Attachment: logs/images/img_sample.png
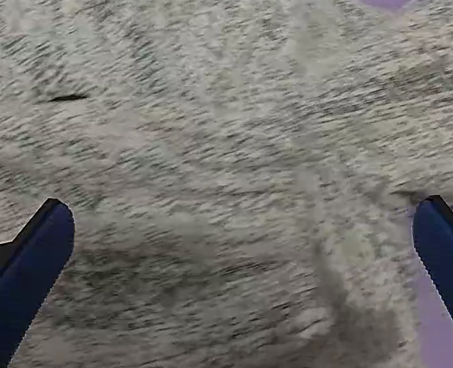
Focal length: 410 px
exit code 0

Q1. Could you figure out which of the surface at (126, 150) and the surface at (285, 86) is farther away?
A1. The surface at (285, 86).

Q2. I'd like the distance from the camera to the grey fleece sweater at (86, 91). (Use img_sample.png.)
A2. Around 20.6 centimetres.

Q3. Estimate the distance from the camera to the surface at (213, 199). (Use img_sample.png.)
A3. Around 21.3 centimetres.

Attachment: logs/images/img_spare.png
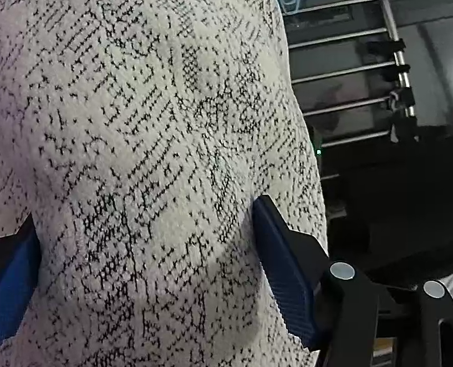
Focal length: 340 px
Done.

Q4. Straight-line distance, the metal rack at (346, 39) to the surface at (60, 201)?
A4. Around 139.9 centimetres.

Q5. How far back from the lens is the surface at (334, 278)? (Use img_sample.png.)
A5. Around 20.9 centimetres.

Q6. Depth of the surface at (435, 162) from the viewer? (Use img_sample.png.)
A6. Around 21.0 centimetres.

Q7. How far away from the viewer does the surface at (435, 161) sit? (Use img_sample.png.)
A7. Around 21.0 centimetres.

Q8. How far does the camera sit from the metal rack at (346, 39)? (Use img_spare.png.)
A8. Around 124.4 centimetres.

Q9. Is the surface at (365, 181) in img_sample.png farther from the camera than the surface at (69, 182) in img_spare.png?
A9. Yes.

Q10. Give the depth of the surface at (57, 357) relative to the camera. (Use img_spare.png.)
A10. Around 9.1 centimetres.

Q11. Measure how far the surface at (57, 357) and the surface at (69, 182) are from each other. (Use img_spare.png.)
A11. Around 5.9 centimetres.

